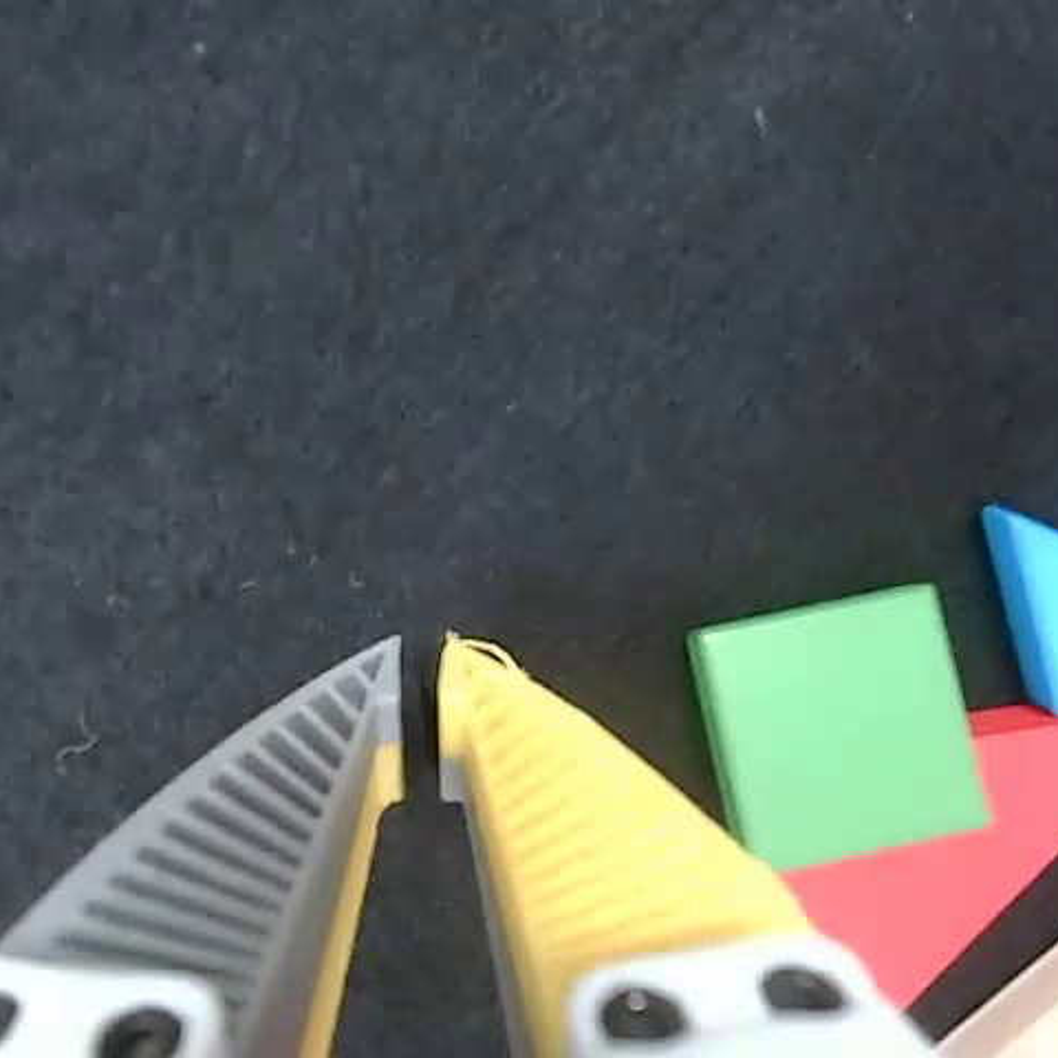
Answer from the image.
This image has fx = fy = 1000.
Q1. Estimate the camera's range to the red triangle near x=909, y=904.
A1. 15.8 centimeters

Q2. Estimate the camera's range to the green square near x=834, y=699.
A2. 13.7 centimeters

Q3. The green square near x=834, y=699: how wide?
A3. 3.5 centimeters

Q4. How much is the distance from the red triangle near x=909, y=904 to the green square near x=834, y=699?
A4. 4.6 centimeters

